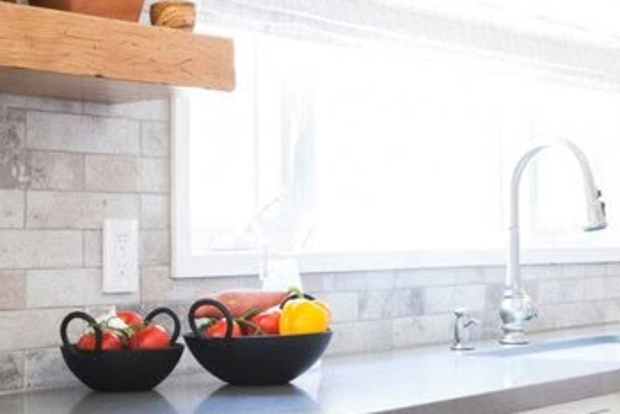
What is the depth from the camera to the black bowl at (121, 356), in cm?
216.6
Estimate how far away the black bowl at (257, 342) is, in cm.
225.2
